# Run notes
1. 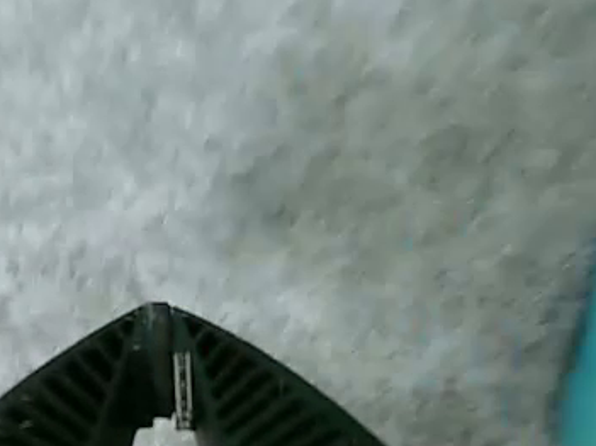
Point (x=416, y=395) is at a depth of 16.7 cm.
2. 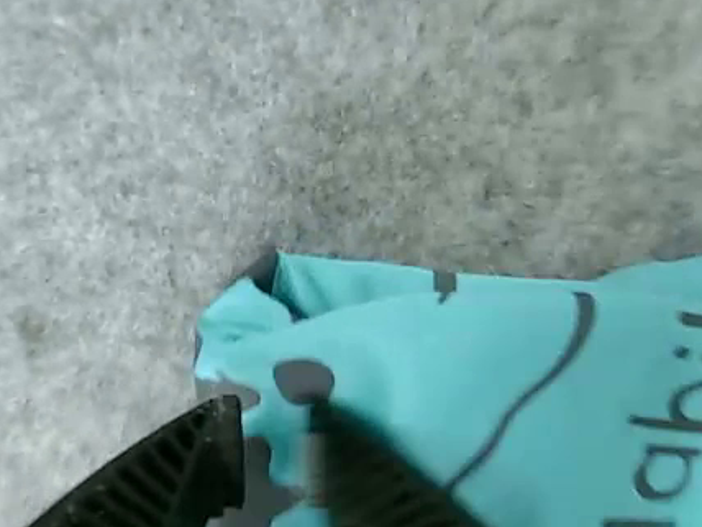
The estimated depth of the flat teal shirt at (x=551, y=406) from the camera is 13.2 cm.
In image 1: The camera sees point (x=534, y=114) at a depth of 15.6 cm.
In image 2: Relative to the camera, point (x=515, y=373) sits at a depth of 13.1 cm.
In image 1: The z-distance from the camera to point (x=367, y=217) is 15.6 cm.
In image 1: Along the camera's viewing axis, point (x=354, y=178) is 15.4 cm out.
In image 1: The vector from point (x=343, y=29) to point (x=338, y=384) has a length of 7.2 cm.
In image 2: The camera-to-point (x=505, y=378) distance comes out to 13.1 cm.
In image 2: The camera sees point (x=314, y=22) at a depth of 14.6 cm.
